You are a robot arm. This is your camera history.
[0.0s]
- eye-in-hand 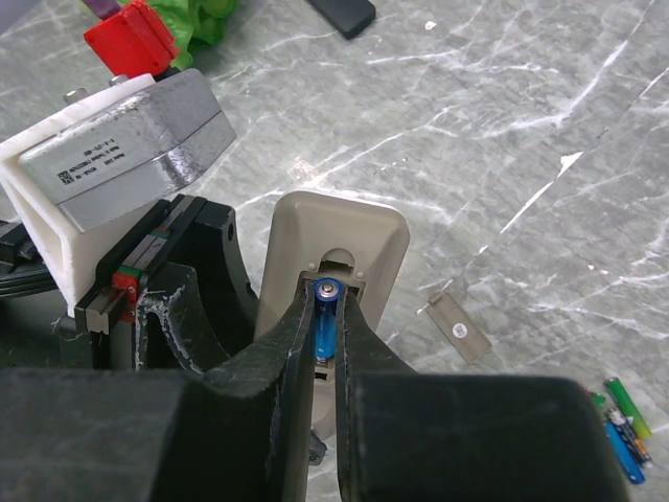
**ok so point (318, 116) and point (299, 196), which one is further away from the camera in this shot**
Point (318, 116)

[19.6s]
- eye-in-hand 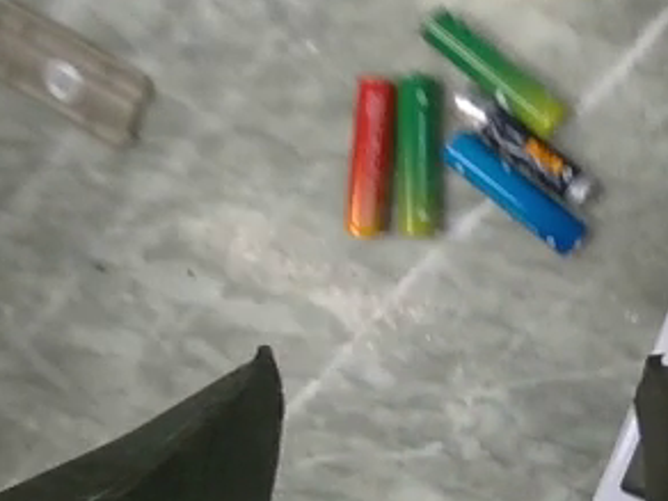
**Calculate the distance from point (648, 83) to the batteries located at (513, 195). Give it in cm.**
4.5 cm

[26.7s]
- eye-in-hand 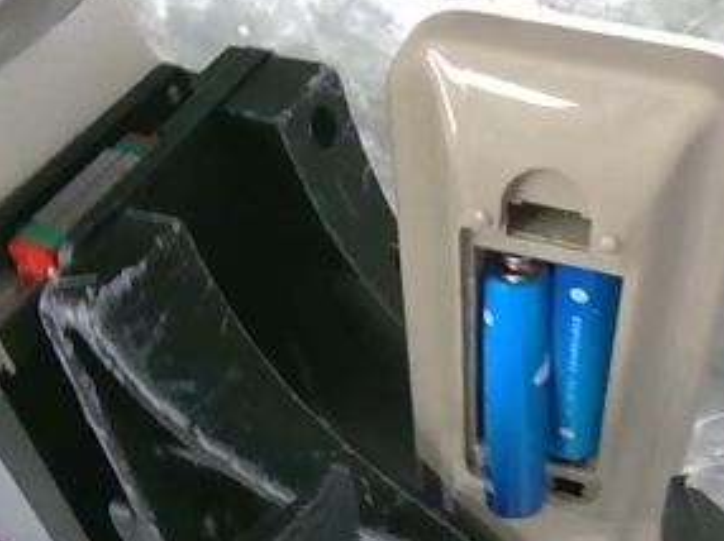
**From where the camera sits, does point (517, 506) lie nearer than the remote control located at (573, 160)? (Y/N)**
N

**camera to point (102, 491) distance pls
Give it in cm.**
18.4 cm

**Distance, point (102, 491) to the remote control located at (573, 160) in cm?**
10.8 cm

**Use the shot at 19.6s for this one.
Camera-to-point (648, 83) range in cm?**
22.4 cm

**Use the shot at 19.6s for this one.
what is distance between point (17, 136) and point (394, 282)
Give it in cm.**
12.7 cm

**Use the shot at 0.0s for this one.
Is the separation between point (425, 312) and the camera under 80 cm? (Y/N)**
Y

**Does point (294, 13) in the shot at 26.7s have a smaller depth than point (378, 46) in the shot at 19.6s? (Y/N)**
N

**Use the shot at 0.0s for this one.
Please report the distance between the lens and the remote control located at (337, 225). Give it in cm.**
13.7 cm

